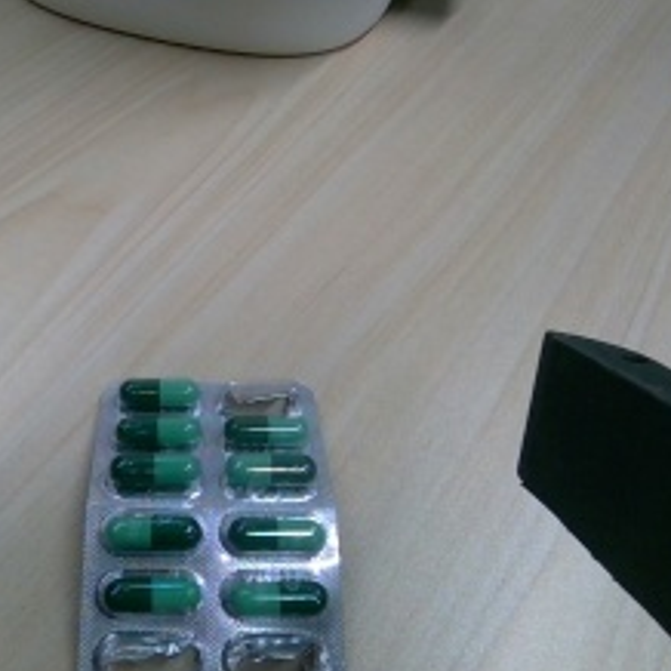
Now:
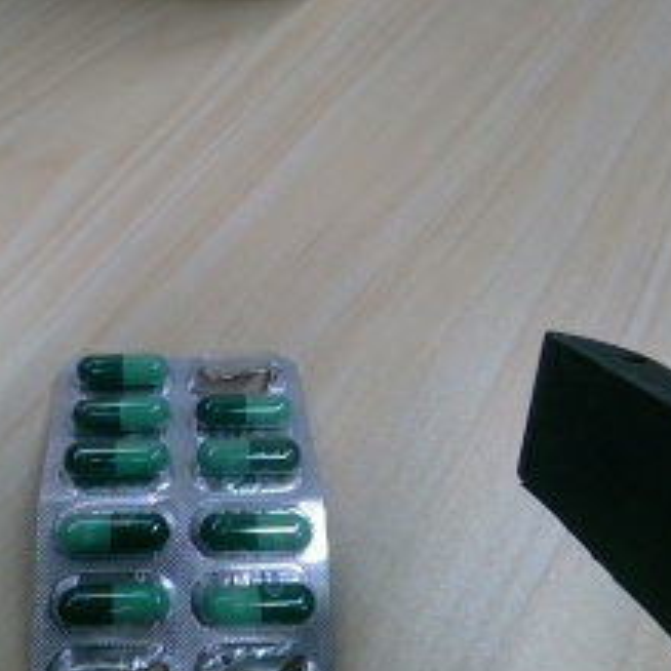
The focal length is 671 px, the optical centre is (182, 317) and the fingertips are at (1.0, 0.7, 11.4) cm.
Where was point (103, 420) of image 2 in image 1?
[142, 436]
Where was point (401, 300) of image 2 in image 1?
[408, 335]
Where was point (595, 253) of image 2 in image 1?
[585, 297]
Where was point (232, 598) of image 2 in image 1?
[255, 592]
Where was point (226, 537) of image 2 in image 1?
[250, 538]
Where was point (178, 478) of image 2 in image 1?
[208, 487]
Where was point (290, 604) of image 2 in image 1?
[306, 598]
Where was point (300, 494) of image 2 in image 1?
[315, 504]
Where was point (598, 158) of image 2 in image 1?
[590, 209]
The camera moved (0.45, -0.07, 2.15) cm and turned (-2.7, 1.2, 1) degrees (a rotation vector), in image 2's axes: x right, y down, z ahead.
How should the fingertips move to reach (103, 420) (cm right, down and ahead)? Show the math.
In image 1: (142, 436)
Lens distortion: small
Corrected for the turn = (142, 436) rotated by (2.7, -1.2, -1) degrees = (130, 405)
Parallax in x = 130 - 103 = 27 px
Pixels from centre = 130 - 182 = -52 px
Depth = (focal length × move right - pixels from centre × move ahead) / parallax = (671 × 0.45 - (-52) × 2.15) / 27 = (301.95 - (-111.8)) / 27 = 413.75 / 27 = 15.3 cm
Right of the camera = (x - centre x) × depth / focal length = (103 - 182) × 15.3 / 671 = -1.8 cm
Down from the camera = (y - centre y) × depth / focal length = (420 - 317) × 15.3 / 671 = 2.3 cm
Offset = (right, down, depth) - fingertips = (-1.8, 2.3, 15.3) - (1.0, 0.7, 11.4) = (-2.8, 1.6, 3.9) cm
If I closed now, would that point be between the fingertips? no
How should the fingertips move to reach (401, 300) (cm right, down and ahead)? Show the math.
In image 1: (408, 335)
Lens distortion: small
Corrected for the turn = (408, 335) rotated by (2.7, -1.2, -1) degrees = (392, 300)
Parallax in x = 392 - 401 = -9 px, too small to triangulate
Depth ≈ 17.9 cm
Right of the camera = (x - centre x) × depth / focal length = (401 - 182) × 17.9 / 671 = 5.8 cm
Down from the camera = (y - centre y) × depth / focal length = (300 - 317) × 17.9 / 671 = -0.5 cm
Offset = (right, down, depth) - fingertips = (5.8, -0.5, 17.9) - (1.0, 0.7, 11.4) = (4.8, -1.2, 6.5) cm
If I closed now, would that point be between the fingertips? no
